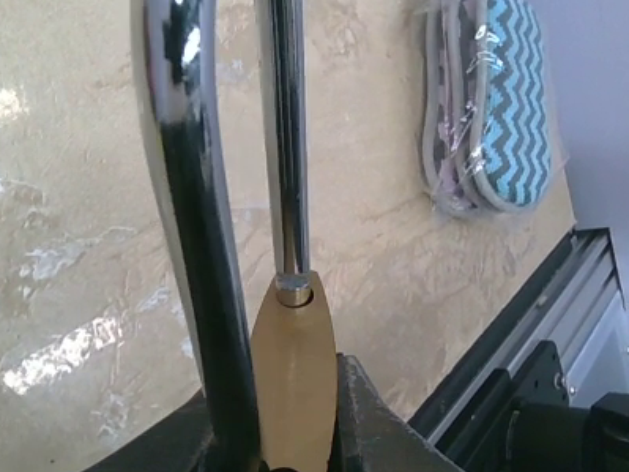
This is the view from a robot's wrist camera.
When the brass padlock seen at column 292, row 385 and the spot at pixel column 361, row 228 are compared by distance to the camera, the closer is the brass padlock seen at column 292, row 385.
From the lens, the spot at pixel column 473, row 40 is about 37.8 cm away.
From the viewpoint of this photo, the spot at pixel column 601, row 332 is 61.1 cm away.
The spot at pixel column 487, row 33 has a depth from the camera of 37.5 cm.
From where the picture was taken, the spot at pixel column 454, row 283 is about 42.5 cm away.
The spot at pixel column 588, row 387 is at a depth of 57.8 cm.
